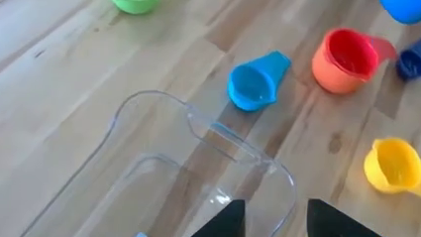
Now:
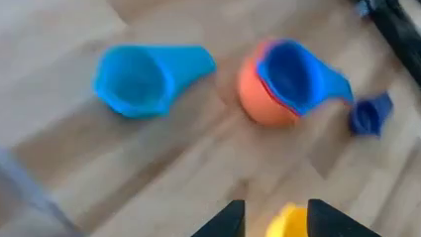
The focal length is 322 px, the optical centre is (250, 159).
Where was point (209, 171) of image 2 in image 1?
[311, 133]
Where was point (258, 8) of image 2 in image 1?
[303, 9]
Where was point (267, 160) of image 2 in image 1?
[347, 116]
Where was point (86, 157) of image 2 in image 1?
[236, 142]
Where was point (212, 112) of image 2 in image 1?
[299, 93]
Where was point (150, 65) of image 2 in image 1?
[254, 74]
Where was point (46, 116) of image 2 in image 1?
[206, 124]
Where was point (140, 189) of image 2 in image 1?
[273, 155]
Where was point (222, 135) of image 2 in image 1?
[311, 107]
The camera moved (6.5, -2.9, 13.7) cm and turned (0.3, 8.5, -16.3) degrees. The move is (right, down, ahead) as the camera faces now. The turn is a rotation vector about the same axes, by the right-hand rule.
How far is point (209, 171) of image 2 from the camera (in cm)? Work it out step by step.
Match in image 1: (311, 133)
Lens distortion: small
Corrected for the turn = (311, 133) rotated by (-0.3, -8.5, 16.3) degrees = (268, 146)
Disparity in x = 268 - 209 = 59 px
Pixels from centre = 268 - 250 = 18 px
Depth = (focal length × move right - pixels from centre × move ahead) / disparity = (322 × 6.5 - 18 × 13.7) / 59 = (2093 - 246.6) / 59 = 1846.4 / 59 = 31.3 cm
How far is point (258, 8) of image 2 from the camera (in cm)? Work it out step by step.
Match in image 1: (303, 9)
Lens distortion: small
Corrected for the turn = (303, 9) rotated by (-0.3, -8.5, 16.3) degrees = (294, 28)
Disparity in x = 294 - 258 = 36 px
Pixels from centre = 294 - 250 = 44 px
Depth = (focal length × move right - pixels from centre × move ahead) / disparity = (322 × 6.5 - 44 × 13.7) / 36 = (2093 - 602.8) / 36 = 1490.2 / 36 = 41.4 cm
